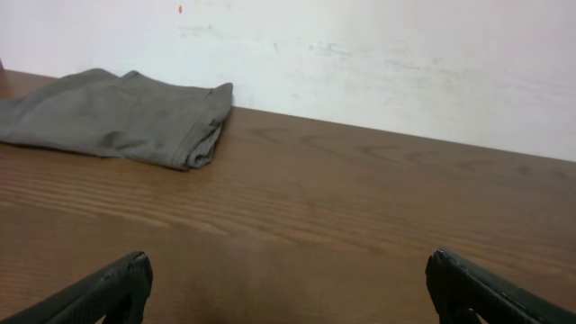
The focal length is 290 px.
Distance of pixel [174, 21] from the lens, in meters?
0.518 m.
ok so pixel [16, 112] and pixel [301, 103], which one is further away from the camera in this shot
Pixel [301, 103].
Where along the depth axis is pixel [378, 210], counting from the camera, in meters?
0.394 m.
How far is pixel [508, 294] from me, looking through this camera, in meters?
0.066 m.
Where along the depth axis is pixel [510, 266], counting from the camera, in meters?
0.346 m.
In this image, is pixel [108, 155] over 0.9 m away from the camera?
No.
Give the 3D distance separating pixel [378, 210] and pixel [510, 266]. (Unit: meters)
0.164 m.
